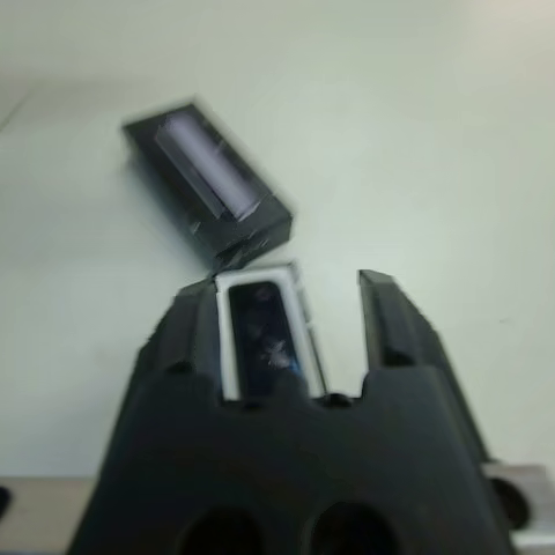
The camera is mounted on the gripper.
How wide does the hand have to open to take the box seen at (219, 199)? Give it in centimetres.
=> 5.3
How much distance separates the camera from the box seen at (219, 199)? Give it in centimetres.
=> 18.8
